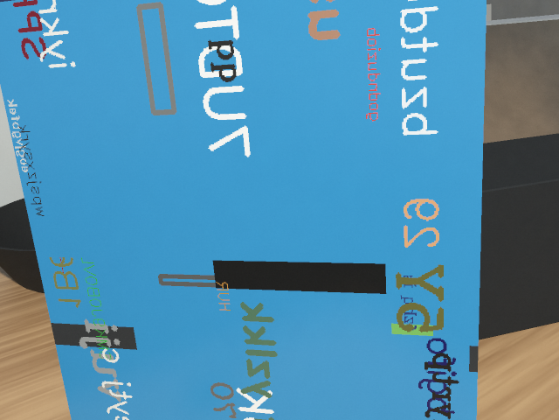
the depth at the spot at pixel (441,243)? Answer in meters.

around 0.171 metres

Is the spot at pixel (334,276) more than 0.1 metres from where the picture was taken? True or false?

true

Tell me how far into the scene the spot at pixel (332,342) sits, measured from the camera. Answer in meters.

around 0.191 metres

